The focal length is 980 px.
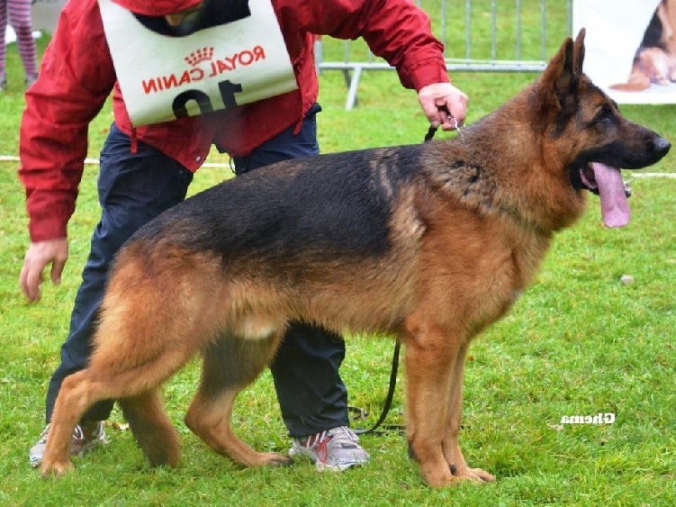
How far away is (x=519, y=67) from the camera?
12.6m

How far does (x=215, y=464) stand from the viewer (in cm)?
425

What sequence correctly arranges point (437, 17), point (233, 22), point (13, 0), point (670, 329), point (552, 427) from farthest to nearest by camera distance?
point (437, 17) > point (13, 0) > point (670, 329) > point (552, 427) > point (233, 22)

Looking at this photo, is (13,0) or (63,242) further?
(13,0)

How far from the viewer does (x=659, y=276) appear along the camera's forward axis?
652 centimetres

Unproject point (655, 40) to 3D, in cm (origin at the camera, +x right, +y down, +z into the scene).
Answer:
(350, -234, 1078)

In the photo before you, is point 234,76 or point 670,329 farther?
point 670,329

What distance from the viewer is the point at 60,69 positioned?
3.87 meters

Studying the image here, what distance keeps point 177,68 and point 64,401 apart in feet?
4.44

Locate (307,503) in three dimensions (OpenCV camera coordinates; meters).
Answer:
(-0.12, 0.96, 3.75)

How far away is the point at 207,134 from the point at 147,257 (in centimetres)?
64

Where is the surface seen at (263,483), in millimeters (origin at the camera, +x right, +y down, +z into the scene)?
(-306, 940, 4004)

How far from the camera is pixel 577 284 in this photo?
6.44 meters

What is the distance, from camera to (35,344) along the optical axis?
5.55 m

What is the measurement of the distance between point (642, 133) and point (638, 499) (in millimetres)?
1351

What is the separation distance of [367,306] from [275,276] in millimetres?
391

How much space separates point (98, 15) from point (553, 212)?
190 centimetres

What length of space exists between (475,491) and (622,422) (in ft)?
3.49

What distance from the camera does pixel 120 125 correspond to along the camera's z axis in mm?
4055

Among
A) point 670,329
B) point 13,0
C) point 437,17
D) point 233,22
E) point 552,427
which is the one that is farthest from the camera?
point 437,17

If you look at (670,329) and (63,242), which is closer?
(63,242)

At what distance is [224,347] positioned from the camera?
163 inches

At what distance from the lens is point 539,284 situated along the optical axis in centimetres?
648
